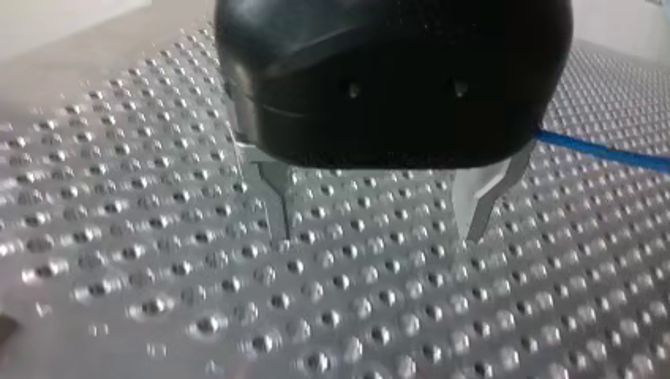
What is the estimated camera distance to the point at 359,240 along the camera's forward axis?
0.22 m

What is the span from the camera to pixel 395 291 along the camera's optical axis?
0.20 metres

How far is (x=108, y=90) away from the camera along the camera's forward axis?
0.28 meters

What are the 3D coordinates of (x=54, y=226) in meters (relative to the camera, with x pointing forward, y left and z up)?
(0.186, 0.111, -0.009)

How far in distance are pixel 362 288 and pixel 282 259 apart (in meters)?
0.04

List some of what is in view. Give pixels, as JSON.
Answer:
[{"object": "cable", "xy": [606, 150]}]

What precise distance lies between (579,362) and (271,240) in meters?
0.14

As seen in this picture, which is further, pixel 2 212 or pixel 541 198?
pixel 541 198

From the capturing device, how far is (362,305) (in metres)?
0.19

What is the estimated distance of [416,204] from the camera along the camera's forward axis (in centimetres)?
25.8

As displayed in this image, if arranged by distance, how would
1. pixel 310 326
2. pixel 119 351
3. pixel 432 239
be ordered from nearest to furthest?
1. pixel 119 351
2. pixel 310 326
3. pixel 432 239

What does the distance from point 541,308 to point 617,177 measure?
0.18 meters

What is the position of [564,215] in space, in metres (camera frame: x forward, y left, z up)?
(0.283, -0.132, -0.006)

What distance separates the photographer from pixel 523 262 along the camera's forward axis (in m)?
0.24

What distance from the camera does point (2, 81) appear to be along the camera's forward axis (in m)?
0.26

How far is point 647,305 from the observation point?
234mm

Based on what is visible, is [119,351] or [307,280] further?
[307,280]
